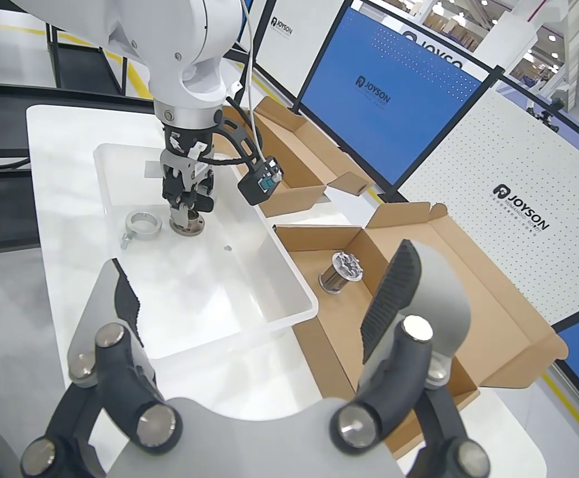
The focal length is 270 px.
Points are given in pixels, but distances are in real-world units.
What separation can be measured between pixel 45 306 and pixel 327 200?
0.92 m

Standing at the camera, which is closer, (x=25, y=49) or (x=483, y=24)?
(x=25, y=49)

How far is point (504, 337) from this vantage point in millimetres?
466

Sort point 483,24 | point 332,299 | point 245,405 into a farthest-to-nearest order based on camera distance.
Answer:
point 483,24 > point 332,299 > point 245,405

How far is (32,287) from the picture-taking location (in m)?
0.80

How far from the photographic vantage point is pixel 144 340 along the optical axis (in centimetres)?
28.7

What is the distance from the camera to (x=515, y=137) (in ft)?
5.45

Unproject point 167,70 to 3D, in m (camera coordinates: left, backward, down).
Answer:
(0.107, -0.222, -0.147)

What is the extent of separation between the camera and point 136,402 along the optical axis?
6.2 cm

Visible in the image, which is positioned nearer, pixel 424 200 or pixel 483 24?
pixel 424 200

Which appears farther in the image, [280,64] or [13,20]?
[280,64]

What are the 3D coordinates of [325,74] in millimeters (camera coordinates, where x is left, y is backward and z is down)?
(-336, -2456, -1510)

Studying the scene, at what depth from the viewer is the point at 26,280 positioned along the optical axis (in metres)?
0.81

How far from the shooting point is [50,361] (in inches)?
28.17

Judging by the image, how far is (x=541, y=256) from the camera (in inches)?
64.59

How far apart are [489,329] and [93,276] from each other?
592 millimetres

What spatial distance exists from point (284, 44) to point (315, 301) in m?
3.33

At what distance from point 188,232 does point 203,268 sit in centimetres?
6.2

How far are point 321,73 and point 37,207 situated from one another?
2.71 meters

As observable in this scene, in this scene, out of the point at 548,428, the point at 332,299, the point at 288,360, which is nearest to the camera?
the point at 288,360

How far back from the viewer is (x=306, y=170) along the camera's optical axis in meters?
0.62

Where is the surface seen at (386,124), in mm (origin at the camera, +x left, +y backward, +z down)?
(-775, -2167, -898)

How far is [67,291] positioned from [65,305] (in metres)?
0.02
